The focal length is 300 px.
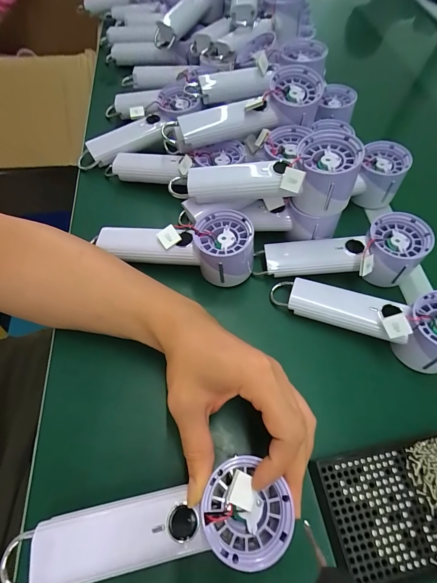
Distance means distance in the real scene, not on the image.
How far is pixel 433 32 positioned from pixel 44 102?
3.408ft

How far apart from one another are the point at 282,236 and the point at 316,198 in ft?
0.245

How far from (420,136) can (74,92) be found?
1125mm

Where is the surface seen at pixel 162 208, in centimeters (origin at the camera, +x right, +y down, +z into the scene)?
(-7.9, -11.7, 43.0)

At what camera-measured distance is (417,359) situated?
302 millimetres

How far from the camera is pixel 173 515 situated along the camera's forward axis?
0.699 ft

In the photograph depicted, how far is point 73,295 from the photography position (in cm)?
26.9

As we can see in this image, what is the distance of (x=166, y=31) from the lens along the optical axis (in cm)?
48.3

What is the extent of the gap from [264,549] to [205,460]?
67 mm

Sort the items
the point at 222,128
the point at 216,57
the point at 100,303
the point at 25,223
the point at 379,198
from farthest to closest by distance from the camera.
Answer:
the point at 216,57
the point at 379,198
the point at 222,128
the point at 25,223
the point at 100,303

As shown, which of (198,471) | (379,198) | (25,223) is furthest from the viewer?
(379,198)

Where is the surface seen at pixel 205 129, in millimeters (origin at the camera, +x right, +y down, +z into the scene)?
(-15, -187, 351)

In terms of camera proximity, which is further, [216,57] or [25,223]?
[216,57]

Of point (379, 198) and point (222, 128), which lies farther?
point (379, 198)

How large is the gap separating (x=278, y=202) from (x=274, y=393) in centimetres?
21.9

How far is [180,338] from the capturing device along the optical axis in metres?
0.244

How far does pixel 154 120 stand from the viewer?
433mm

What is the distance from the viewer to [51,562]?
7.77 inches

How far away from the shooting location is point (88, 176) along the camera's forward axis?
439 mm

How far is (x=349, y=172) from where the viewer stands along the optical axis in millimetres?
281

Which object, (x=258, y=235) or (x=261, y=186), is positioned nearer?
(x=261, y=186)

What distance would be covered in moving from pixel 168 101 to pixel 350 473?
19.57 inches

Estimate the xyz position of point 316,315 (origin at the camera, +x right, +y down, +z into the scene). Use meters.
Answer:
(0.103, 0.025, 0.320)
